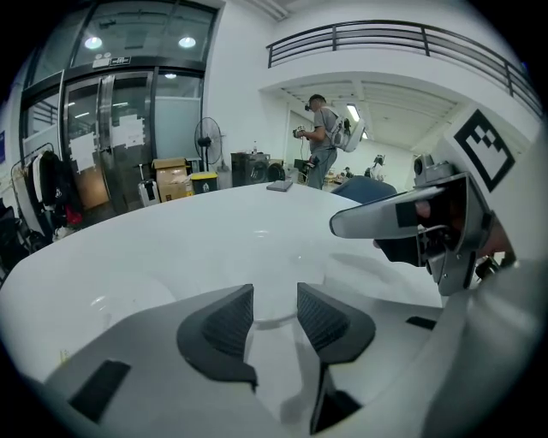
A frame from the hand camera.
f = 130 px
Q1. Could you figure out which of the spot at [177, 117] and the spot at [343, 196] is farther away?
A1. the spot at [177, 117]

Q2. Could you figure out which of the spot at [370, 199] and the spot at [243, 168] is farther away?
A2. the spot at [243, 168]

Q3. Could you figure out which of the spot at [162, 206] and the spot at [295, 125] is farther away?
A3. the spot at [295, 125]

